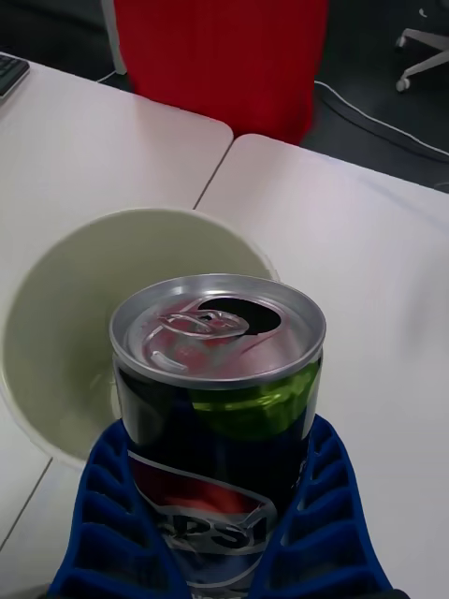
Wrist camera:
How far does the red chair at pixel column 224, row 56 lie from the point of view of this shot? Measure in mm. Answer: About 561 mm
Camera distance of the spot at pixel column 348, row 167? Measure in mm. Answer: About 652 mm
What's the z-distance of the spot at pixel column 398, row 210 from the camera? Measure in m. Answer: About 0.613 m
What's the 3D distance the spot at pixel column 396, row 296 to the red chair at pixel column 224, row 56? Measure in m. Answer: About 0.447 m
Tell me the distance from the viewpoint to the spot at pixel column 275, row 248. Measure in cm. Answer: About 56.5 cm
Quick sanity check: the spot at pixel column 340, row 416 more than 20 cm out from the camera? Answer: Yes
